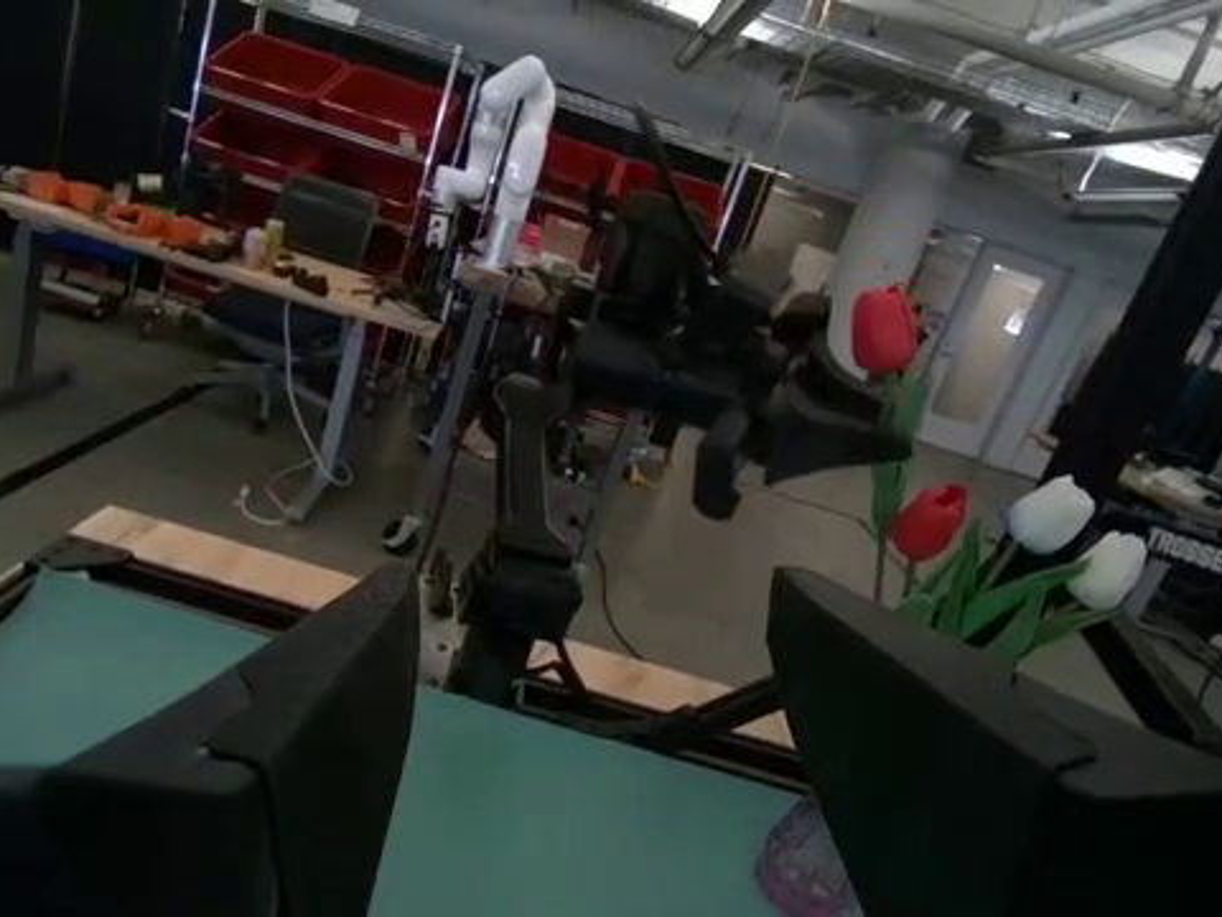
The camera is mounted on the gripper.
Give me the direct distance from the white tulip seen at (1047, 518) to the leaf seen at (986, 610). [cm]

approximately 6.6 cm

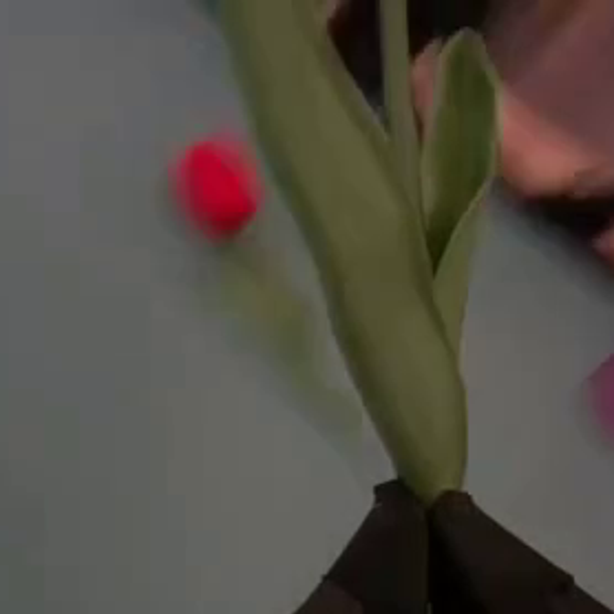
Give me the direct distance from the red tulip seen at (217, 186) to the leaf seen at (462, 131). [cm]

approximately 25.3 cm

